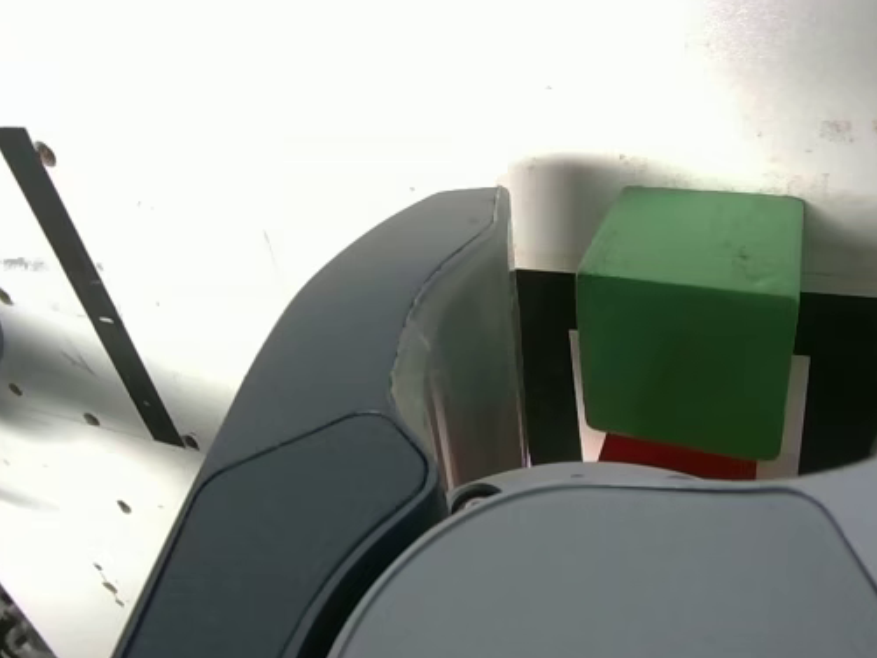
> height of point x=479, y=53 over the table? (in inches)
Its height is 0.0 inches.
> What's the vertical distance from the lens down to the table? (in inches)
The camera is at 5.7 inches.
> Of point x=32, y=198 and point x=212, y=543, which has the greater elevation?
Point x=212, y=543 is higher.
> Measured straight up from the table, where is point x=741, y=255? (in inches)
It's 1.0 inches up.
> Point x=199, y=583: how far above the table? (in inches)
Its height is 4.8 inches.
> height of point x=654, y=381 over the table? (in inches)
It's 1.6 inches up.
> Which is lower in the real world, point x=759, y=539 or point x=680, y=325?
It's point x=680, y=325.
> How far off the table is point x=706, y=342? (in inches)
Its height is 1.6 inches.
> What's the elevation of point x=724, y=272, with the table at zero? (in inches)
It's 1.3 inches up.
